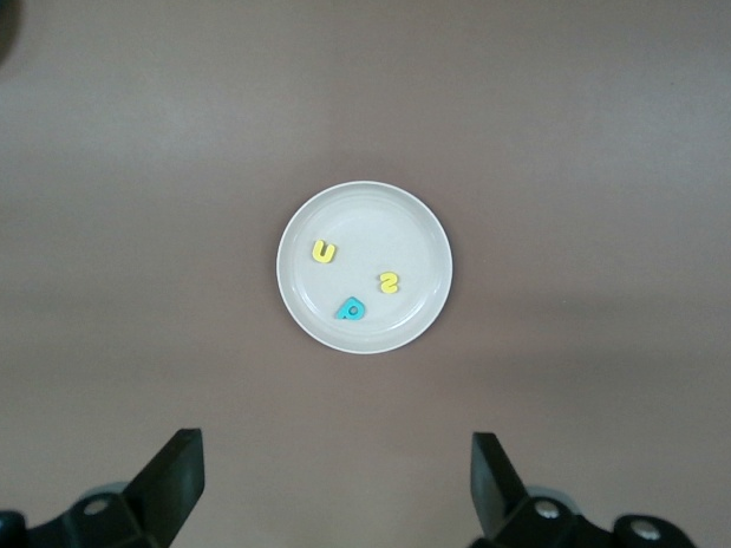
From the viewpoint of this photo, the beige plate seen at 392,221 is 526 mm away.
In this photo, of point 661,452 and point 513,40, the one closer to the camera is point 513,40.
From the viewpoint of this photo, point 546,287 is 538 mm away.
Point 112,65 lies at roughly 513 mm from the camera.
